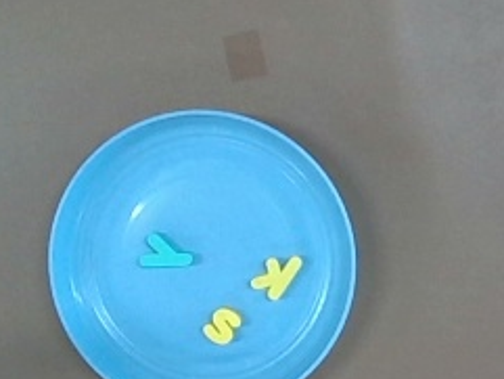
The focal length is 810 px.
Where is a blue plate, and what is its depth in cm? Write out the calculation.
Location: (170, 298)
Opposite edges: (49, 263), (354, 263)
Size in the image = 354 - 49 = 305 px
Physical size ≈ 19.7 cm
Distance from the camera = focal length × physical size / size in the image = 810 × 19.7 / 305 = 52.3 cm
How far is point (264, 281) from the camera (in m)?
0.54
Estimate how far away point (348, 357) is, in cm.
55.4
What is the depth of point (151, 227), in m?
0.54
